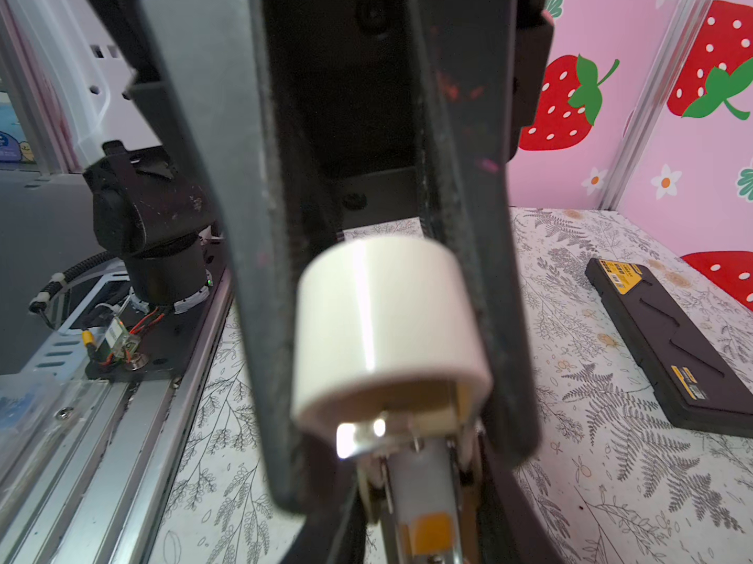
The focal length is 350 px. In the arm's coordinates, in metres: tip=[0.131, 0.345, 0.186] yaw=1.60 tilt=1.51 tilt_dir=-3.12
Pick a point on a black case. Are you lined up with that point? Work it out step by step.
Black case: at (706, 401)
Going straight down, the gripper lands at: (418, 457)
Offset right in the picture: about 0.296 m
Offset up in the picture: about 0.162 m
Picture right, in the arm's axes = (cos(yaw), sin(yaw)) = (cos(1.60), sin(1.60)) = (-0.029, 1.000)
Picture up, in the arm's axes = (-sin(yaw), cos(yaw)) = (-1.000, -0.029)
Move = offset right * picture right + offset up * picture up = 0.296 * (-0.029, 1.000) + 0.162 * (-1.000, -0.029) = (-0.171, 0.291) m
New position = tip + move = (0.131, 0.345) + (-0.171, 0.291) = (-0.040, 0.636) m
Length of the move = sqrt((-0.171)^2 + 0.291^2) = 0.338 m
Lined up (within 0.02 m)? 0.338 >= 0.02, so no
